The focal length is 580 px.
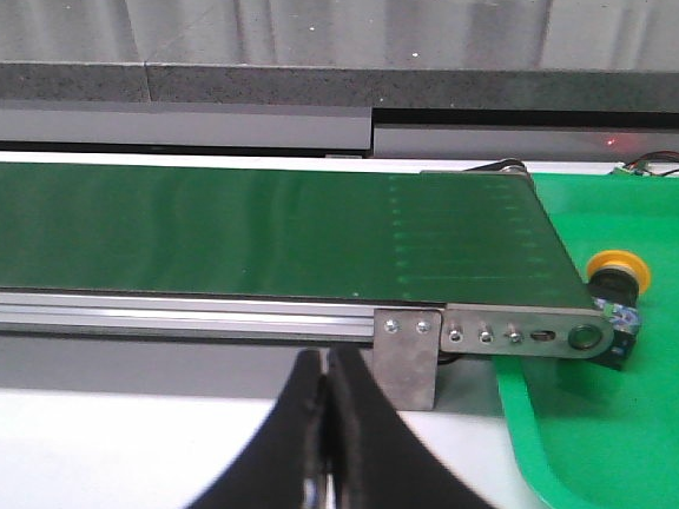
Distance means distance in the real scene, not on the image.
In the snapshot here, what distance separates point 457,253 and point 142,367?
0.656 ft

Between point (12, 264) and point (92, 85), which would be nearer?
point (12, 264)

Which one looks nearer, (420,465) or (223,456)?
(420,465)

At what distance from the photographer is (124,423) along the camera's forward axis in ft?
1.042

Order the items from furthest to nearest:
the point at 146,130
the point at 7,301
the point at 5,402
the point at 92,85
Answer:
the point at 146,130 > the point at 92,85 > the point at 5,402 > the point at 7,301

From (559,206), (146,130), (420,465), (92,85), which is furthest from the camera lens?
(146,130)

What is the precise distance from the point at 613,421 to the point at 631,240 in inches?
7.89

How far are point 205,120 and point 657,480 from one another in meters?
0.484

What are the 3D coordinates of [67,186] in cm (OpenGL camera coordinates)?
(-18.5, 4.6, -39.1)

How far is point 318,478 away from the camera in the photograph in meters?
0.073

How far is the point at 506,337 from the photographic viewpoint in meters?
0.292

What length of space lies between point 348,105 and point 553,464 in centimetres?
37.9

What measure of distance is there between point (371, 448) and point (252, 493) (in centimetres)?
1.7

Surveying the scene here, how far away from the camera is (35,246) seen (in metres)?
0.329

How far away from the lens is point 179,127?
59.4 centimetres

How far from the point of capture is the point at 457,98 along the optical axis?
0.555 meters

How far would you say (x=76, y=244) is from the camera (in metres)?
0.332

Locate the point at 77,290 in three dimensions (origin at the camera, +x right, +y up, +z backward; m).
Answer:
(-0.135, -0.018, -0.297)

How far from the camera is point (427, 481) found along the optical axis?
0.071m

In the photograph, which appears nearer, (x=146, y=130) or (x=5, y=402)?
(x=5, y=402)

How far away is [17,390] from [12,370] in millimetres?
19

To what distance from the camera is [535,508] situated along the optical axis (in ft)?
0.913

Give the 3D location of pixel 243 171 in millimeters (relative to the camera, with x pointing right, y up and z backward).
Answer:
(-69, 60, -414)
